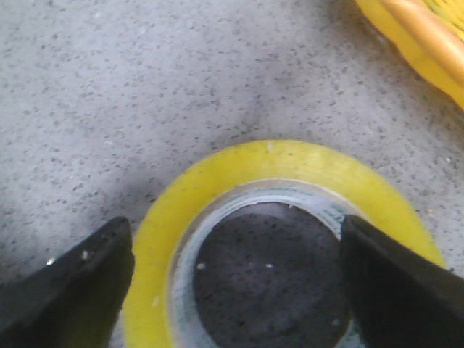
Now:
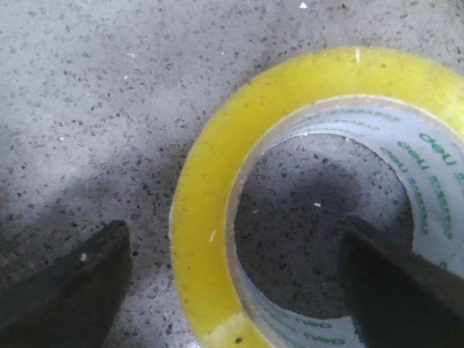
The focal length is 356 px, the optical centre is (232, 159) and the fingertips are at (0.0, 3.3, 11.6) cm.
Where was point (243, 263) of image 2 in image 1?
[206, 322]
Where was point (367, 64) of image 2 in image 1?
[278, 154]
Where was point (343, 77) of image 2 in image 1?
[259, 164]
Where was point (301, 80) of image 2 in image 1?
[227, 167]
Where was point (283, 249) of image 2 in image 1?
[240, 307]
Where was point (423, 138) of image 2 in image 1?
[334, 209]
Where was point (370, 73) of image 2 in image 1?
[280, 161]
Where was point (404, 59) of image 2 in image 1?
[306, 148]
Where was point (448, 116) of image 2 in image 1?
[345, 192]
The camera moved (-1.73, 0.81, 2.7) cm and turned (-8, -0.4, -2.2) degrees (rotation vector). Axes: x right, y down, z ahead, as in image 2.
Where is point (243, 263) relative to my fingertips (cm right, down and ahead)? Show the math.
In image 1: (206, 322)
Lens distortion: small
Without the rotation = (206, 322) rotated by (8, 0.4, 2.2) degrees = (205, 264)
Disparity in x = 205 - 243 = -38 px
Pixels from centre = 205 - 232 = -27 px
Depth = (focal length · move right - pixels from centre · move ahead) / disparity = (356 · (-1.73) - (-27) · 2.7) / (-38) = (-615.88 - (-72.9)) / (-38) = -542.98 / (-38) = 14.3 cm
Right of the camera = (x - centre x) · depth / focal length = (243 - 232) · 14.3 / 356 = 0.4 cm
Down from the camera = (y - centre y) · depth / focal length = (263 - 159) · 14.3 / 356 = 4.2 cm
Offset = (right, down, depth) - fingertips = (0.4, 4.2, 14.3) - (0.0, 3.3, 11.6) = (0.4, 0.9, 2.7) cm
If I closed now, would that point be between the fingertips? no
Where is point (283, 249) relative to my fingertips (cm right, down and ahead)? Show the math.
In image 1: (240, 307)
Lens distortion: small
Without the rotation = (240, 307) rotated by (8, 0.4, 2.2) degrees = (238, 252)
Disparity in x = 238 - 283 = -45 px
Pixels from centre = 238 - 232 = 6 px
Depth = (focal length · move right - pixels from centre · move ahead) / disparity = (356 · (-1.73) - 6 · 2.7) / (-45) = (-615.88 - 16.2) / (-45) = -632.08 / (-45) = 14.0 cm
Right of the camera = (x - centre x) · depth / focal length = (283 - 232) · 14.0 / 356 = 2.0 cm
Down from the camera = (y - centre y) · depth / focal length = (249 - 159) · 14.0 / 356 = 3.5 cm
Offset = (right, down, depth) - fingertips = (2.0, 3.5, 14.0) - (0.0, 3.3, 11.6) = (2.0, 0.2, 2.4) cm
If I closed now, would that point be between the fingertips? no
